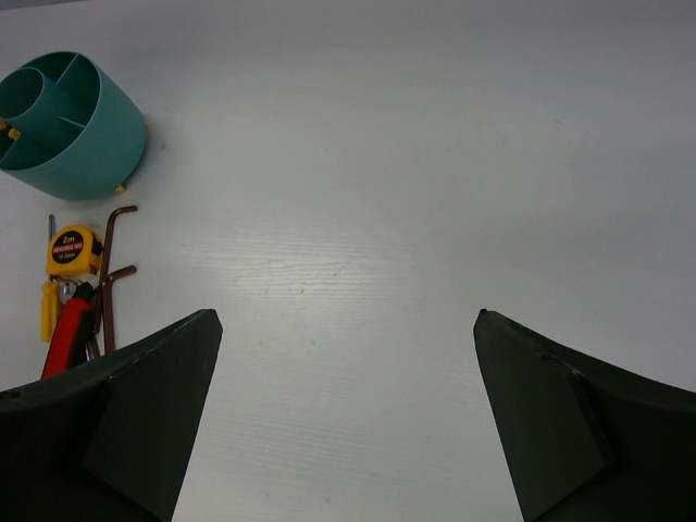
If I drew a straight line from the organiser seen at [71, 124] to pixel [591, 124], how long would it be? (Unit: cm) 51.9
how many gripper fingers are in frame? two
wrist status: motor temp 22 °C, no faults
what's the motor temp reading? 22 °C
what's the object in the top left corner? teal round organiser with compartments
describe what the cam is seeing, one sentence A mostly empty white tabletop with a teal divided holder and a cluster of hand tools at the left, and two dark gripper fingers at the bottom.
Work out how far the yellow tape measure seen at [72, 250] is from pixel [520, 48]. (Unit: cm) 53.2
